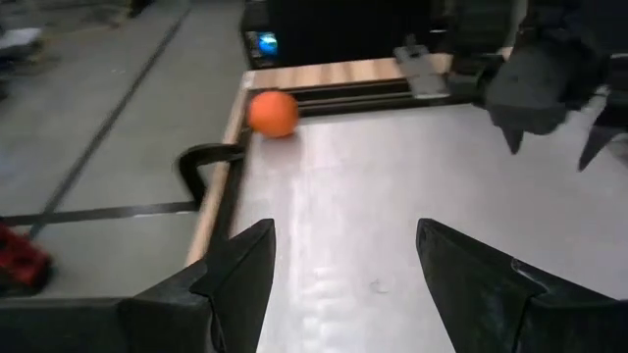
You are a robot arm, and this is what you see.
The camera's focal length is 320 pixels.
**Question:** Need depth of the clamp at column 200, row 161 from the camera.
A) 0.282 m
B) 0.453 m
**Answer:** B

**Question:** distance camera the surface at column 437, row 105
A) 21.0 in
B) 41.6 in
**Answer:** A

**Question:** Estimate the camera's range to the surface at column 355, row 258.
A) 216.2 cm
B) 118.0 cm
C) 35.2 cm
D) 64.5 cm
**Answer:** C

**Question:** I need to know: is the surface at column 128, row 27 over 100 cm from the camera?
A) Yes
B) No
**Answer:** A

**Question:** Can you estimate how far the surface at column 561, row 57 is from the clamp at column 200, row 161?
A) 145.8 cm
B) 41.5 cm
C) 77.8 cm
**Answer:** B

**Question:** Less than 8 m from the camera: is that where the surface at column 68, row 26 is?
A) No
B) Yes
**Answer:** B

